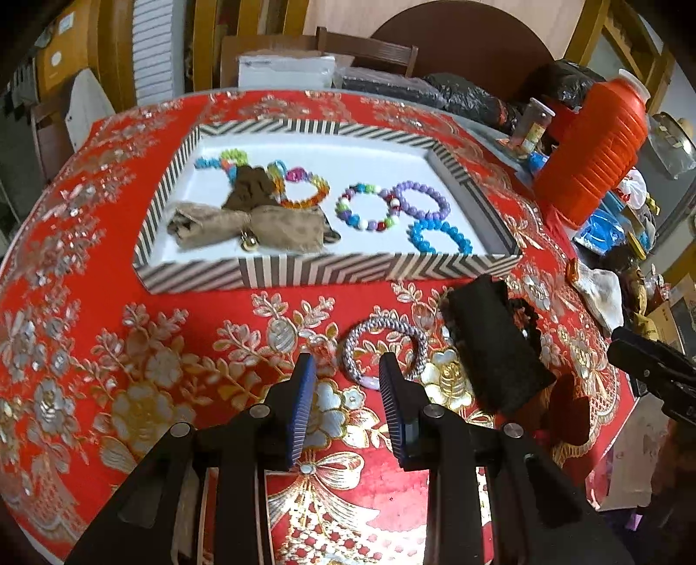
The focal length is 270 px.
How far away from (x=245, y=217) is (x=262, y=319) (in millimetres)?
77

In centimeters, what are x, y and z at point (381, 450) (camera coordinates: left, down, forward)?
(-2.0, 9.7, 14.3)

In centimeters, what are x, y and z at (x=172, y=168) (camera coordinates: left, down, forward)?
(16.9, -11.9, 19.7)

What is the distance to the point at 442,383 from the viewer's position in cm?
17.5

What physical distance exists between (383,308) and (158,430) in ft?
0.597

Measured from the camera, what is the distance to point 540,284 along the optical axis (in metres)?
0.263

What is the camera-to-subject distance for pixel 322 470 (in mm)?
130

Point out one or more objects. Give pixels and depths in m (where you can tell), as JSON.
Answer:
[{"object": "silver braided bangle", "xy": [385, 349]}, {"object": "striped-rim white tray", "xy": [330, 271], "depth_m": 0.181}]

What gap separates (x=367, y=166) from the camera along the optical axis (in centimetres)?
30.3

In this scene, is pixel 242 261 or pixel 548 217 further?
pixel 548 217

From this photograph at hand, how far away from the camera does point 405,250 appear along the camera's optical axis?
0.774 ft

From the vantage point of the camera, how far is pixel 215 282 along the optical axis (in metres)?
0.166

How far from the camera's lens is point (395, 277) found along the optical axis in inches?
8.12

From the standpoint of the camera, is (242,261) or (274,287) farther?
(274,287)

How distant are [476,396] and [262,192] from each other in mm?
243

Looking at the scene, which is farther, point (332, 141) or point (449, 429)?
point (332, 141)

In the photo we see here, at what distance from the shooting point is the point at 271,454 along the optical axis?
2.49 inches

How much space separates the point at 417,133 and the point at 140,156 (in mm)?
471
